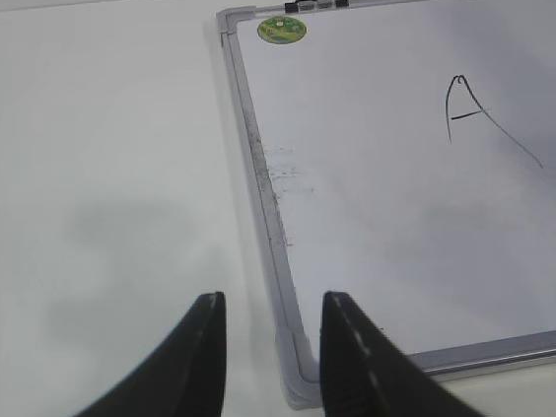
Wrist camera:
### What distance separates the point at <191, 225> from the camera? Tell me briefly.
Depth: 380 millimeters.

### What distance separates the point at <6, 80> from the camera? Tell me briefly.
The depth is 490 millimeters.

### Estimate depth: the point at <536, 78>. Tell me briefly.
About 478 millimeters from the camera.

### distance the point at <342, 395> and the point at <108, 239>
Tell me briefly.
312 millimeters

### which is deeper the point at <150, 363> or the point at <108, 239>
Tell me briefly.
Looks like the point at <108, 239>.

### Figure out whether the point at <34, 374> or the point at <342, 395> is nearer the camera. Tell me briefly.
It looks like the point at <342, 395> is nearer.

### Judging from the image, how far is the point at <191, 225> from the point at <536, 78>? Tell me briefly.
The distance is about 361 millimeters.

